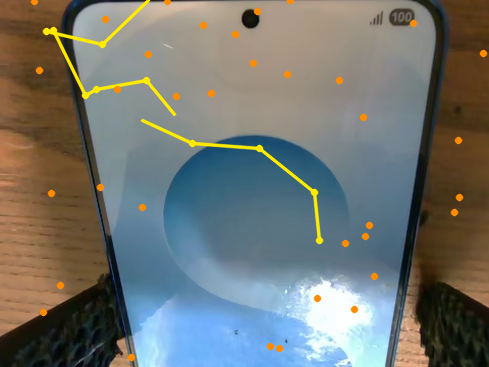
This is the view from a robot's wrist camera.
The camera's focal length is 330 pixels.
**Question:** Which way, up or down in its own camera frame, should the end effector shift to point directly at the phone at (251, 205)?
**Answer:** up

